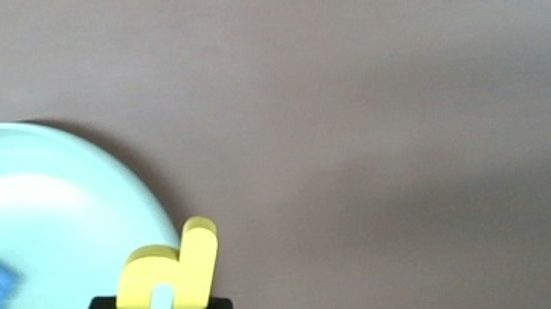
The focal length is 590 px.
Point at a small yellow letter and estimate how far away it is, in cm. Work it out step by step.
Position in the image: (186, 268)
Edges: (124, 270), (210, 285)
Span in pixels = √((210 - 124)² + (285 - 270)²) = 87 px
Physical span ≈ 2.2 cm
Distance from the camera = focal length · physical span / span in pixels = 590 · 2.2 / 87 = 14.9 cm
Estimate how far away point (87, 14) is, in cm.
33.9
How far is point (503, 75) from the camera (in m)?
0.306
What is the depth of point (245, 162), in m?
0.331
